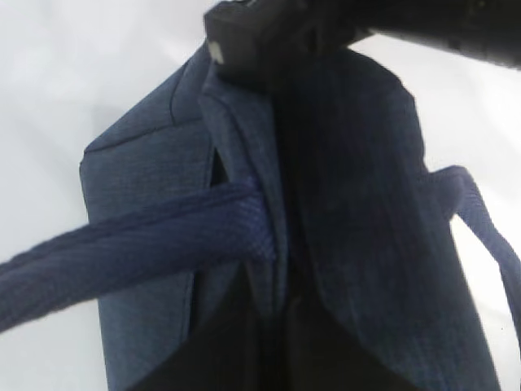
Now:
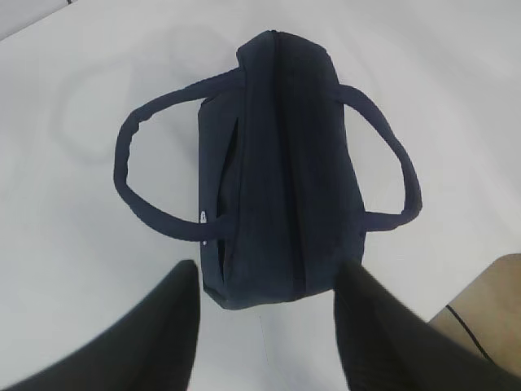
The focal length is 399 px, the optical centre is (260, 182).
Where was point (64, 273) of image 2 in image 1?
out of view
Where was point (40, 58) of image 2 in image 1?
out of view
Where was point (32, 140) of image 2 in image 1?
out of view
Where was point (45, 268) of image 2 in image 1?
out of view
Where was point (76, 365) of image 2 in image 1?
on the gripper
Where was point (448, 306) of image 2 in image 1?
out of view
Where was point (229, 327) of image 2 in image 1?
out of view
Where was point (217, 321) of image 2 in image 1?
out of view
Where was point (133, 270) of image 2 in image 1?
out of view
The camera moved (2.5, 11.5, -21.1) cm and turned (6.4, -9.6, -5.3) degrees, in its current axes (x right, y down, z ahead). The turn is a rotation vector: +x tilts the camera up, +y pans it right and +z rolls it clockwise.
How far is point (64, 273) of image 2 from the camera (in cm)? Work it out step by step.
Match in image 1: out of view, so can't triangulate
Estimated depth: about 45.2 cm
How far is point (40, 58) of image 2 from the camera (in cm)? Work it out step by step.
Match in image 1: out of view, so can't triangulate
Estimated depth: about 50.4 cm
